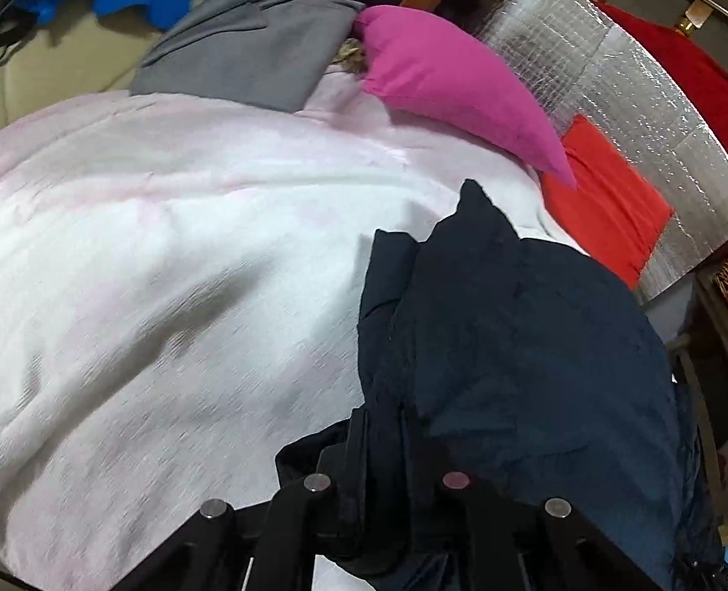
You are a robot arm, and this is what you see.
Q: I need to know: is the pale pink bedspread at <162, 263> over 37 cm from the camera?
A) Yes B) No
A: B
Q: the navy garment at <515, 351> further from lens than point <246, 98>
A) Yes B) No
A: B
